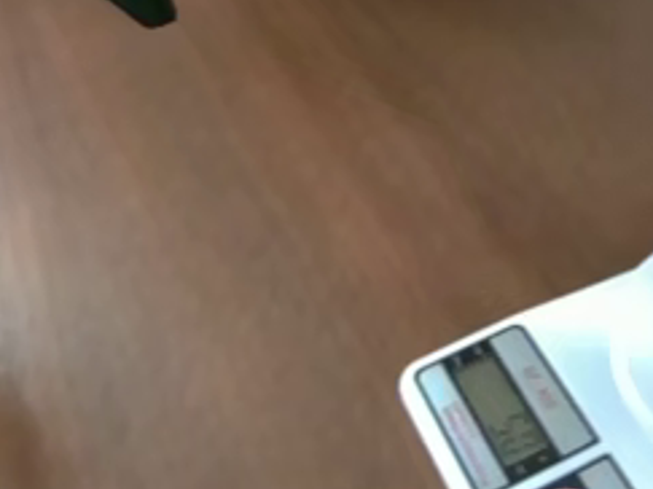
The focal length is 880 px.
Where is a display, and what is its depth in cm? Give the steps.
Position in the image: (511, 428)
Endpoints: (465, 358), (529, 457)
Apparent size = √((529 - 465)² + (457 - 358)²) = 118 px
True size ≈ 5.3 cm
Depth = focal length × true size / apparent size = 880 × 5.3 / 118 = 39.5 cm
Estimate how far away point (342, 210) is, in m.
0.49
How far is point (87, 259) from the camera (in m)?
0.46
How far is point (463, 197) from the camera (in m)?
0.50
